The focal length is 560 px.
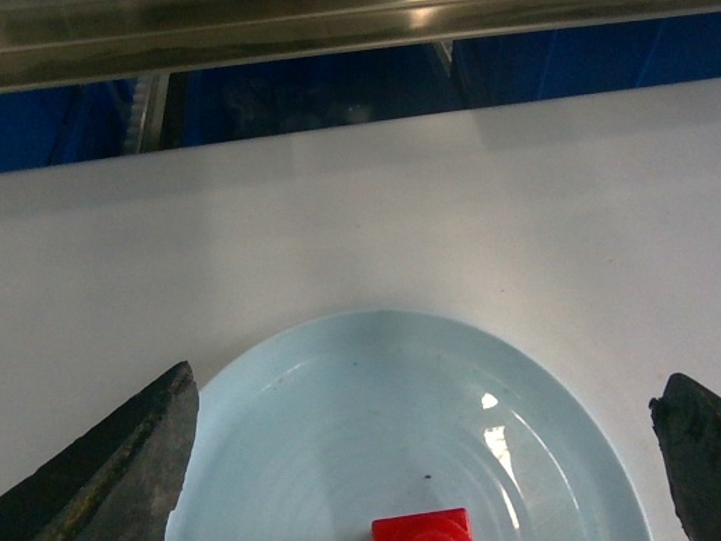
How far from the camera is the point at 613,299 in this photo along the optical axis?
25.4 cm

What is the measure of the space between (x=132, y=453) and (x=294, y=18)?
191 mm

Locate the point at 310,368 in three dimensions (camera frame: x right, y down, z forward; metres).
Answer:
(-0.021, 0.041, 0.232)

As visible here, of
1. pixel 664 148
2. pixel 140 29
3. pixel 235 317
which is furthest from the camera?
pixel 664 148

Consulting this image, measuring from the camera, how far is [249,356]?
0.224 m

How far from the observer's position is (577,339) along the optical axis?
0.798ft

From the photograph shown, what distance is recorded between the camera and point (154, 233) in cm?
27.8

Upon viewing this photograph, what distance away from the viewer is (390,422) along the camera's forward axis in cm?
22.2

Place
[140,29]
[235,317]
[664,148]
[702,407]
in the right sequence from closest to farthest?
[702,407] → [140,29] → [235,317] → [664,148]

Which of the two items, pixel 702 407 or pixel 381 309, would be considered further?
pixel 381 309

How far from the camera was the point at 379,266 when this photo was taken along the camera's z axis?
265mm

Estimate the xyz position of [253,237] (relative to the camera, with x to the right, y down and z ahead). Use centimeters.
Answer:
(-5.2, -1.7, 27.5)

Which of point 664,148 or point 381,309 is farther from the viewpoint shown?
point 664,148

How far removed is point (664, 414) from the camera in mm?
97

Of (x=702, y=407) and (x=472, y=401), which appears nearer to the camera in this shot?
(x=702, y=407)

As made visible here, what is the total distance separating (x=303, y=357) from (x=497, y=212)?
0.410 feet

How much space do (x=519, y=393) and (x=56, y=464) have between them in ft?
0.598

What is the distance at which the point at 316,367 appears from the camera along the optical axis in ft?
0.763

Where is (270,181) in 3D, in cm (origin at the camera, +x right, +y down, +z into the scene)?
(-4.7, -4.7, 29.4)

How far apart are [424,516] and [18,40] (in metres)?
0.222

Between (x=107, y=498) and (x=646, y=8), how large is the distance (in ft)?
0.919

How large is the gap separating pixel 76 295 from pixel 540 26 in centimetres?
24.6

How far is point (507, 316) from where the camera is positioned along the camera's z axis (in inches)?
9.83
